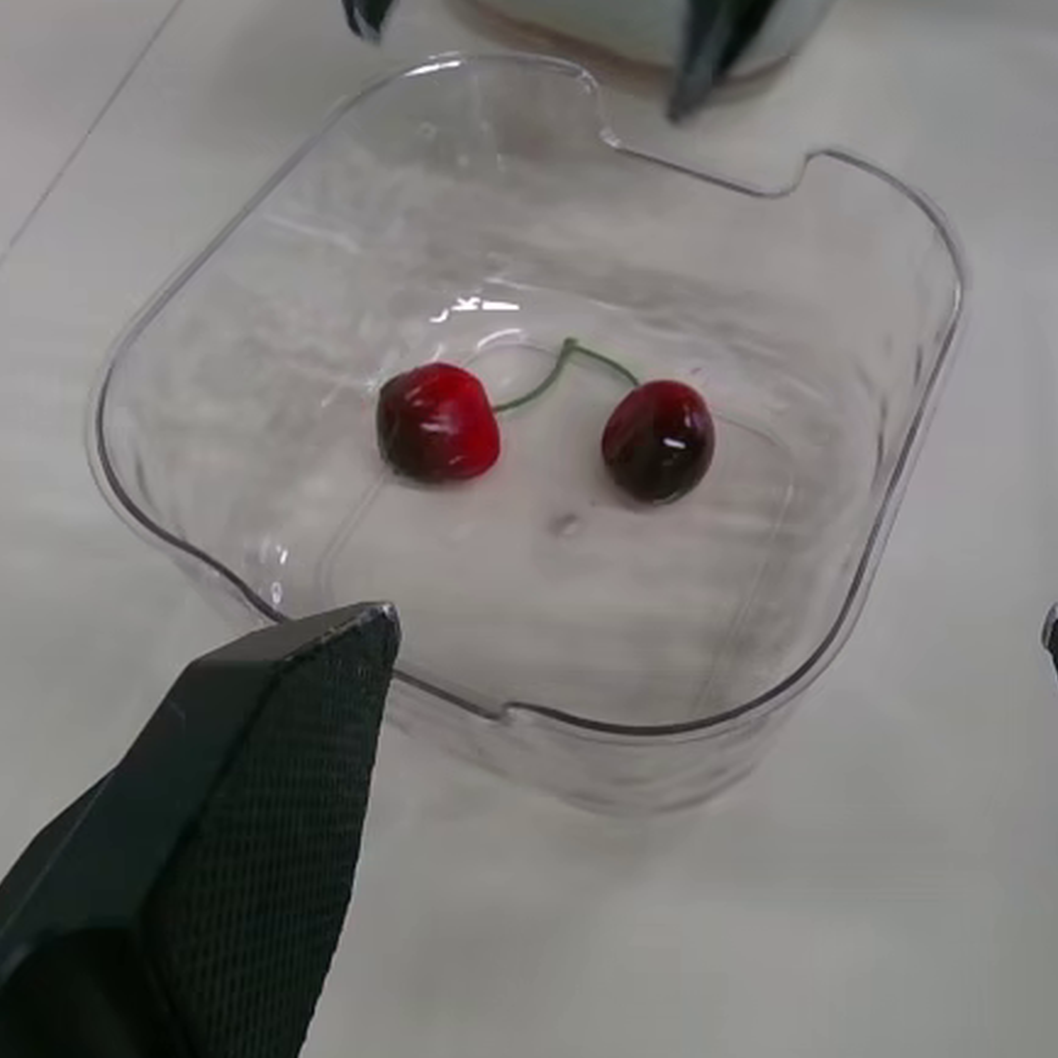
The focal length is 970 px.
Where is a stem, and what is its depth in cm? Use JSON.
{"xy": [571, 344], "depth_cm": 28.3}
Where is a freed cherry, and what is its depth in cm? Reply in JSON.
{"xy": [435, 422], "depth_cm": 24.0}
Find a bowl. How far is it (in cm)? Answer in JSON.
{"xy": [610, 649], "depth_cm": 23.7}
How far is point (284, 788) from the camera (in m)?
0.072
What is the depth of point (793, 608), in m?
0.244
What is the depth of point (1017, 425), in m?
0.277
